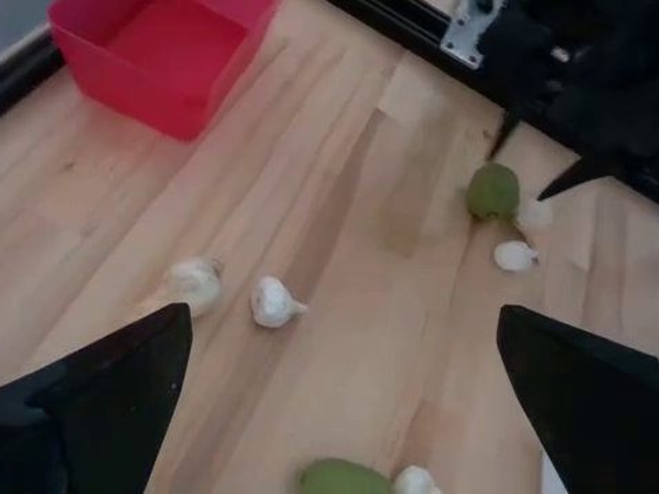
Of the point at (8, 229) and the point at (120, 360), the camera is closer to the point at (120, 360).
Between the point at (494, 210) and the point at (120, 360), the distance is 40.4 centimetres.
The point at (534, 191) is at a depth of 49.5 centimetres.
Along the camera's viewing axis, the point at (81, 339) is 28.1 centimetres out.
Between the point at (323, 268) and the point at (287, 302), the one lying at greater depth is the point at (323, 268).
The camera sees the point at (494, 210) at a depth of 42.5 centimetres.
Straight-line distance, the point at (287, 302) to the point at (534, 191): 32.8 centimetres.
